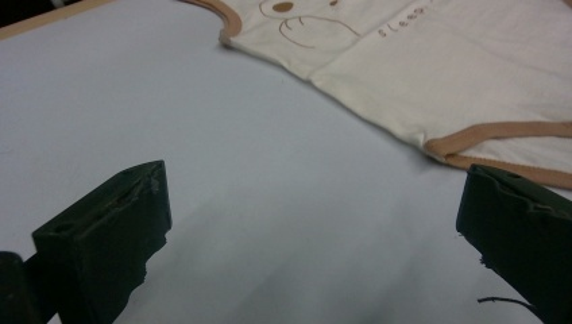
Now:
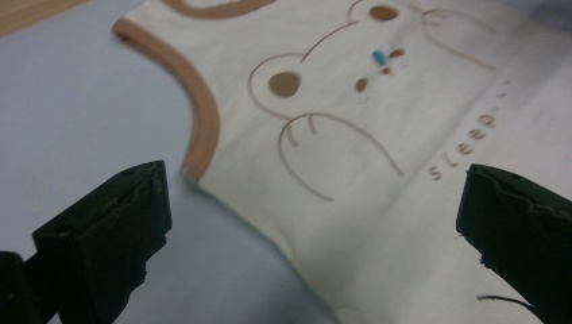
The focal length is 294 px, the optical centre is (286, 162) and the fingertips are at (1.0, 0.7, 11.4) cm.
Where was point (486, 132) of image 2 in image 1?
[417, 16]
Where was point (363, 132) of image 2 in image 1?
[334, 21]
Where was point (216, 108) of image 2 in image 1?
[239, 17]
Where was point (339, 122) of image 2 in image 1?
[318, 19]
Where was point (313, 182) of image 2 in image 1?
[302, 42]
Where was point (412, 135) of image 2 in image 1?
[367, 19]
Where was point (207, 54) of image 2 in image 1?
out of view
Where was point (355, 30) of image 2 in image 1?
out of view
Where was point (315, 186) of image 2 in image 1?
[302, 43]
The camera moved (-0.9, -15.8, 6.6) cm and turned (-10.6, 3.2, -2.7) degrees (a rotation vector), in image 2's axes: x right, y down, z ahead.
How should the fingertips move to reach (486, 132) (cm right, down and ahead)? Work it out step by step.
Match in image 1: (417, 16)
Lens distortion: small
With the camera's turn undone = (417, 16) rotated by (10.6, -3.2, 2.7) degrees = (420, -48)
Parallax in y = -48 − 132 = -180 px
Pixels from centre = -48 − 162 = -210 px
Depth = (focal length × move down − pixels from centre × move ahead) / parallax = (294 × (-15.8) − (-210) × 6.6) / (-180) = (-4645.2 − (-1386)) / (-180) = -3259.2 / (-180) = 18.1 cm
Right of the camera ≈ 12.5 cm
Down from the camera ≈ -1.8 cm
From the fingertips = (right, down, depth) − fingertips = (12.5, -1.8, 18.1) − (1.0, 0.7, 11.4) = (11.5, -2.5, 6.7) cm
Between the fingers? no
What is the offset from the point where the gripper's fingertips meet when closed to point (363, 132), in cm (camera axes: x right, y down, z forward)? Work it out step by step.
Match in image 1: (334, 21)
Lens distortion: small
With the camera's turn undone = (334, 21) rotated by (10.6, -3.2, 2.7) degrees = (330, -49)
Parallax in y = -49 − 132 = -181 px
Pixels from centre = -49 − 162 = -211 px
Depth = (focal length × move down − pixels from centre × move ahead) / parallax = (294 × (-15.8) − (-211) × 6.6) / (-181) = (-4645.2 − (-1392.6)) / (-181) = -3252.6 / (-181) = 18.0 cm
Right of the camera = (x − centre x) × depth / focal length = (363 − 286) × 18.0 / 294 = 4.7 cm
Down from the camera = (y − centre y) × depth / focal length = (132 − 162) × 18.0 / 294 = -1.8 cm
From the fingertips = (right, down, depth) − fingertips = (4.7, -1.8, 18.0) − (1.0, 0.7, 11.4) = (3.7, -2.5, 6.6) cm
Between the fingers? no
